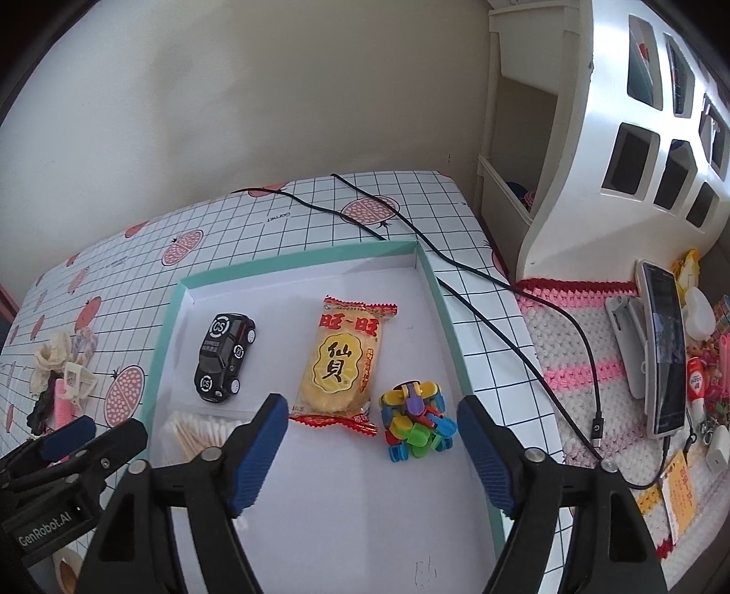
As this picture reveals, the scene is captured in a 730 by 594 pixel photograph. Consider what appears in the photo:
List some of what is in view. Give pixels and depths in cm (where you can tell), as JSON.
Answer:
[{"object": "black cable", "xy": [499, 333]}, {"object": "crocheted mat", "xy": [588, 329], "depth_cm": 21.2}, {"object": "phone", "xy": [666, 357]}]

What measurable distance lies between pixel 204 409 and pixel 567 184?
0.320 meters

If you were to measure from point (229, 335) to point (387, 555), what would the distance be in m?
0.184

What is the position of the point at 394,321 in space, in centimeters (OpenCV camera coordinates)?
(1.9, 0.0, 22.0)

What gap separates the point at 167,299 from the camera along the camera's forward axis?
0.847ft

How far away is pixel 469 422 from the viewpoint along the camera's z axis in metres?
0.093

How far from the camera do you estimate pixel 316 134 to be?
15.28 inches

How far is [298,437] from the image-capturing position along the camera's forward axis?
0.171 meters

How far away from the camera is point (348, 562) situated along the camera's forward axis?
4.83 inches

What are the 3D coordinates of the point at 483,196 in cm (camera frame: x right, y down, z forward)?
(20.2, -22.3, 43.5)

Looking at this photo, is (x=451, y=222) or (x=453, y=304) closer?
(x=453, y=304)

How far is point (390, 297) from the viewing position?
23.4cm

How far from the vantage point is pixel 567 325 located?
0.216 meters

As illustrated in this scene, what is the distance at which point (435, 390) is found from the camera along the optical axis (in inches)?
6.00

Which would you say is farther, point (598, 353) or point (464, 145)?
point (464, 145)

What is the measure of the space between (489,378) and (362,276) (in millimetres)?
138

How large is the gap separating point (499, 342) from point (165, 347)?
0.279m

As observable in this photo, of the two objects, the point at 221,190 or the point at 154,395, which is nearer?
the point at 154,395
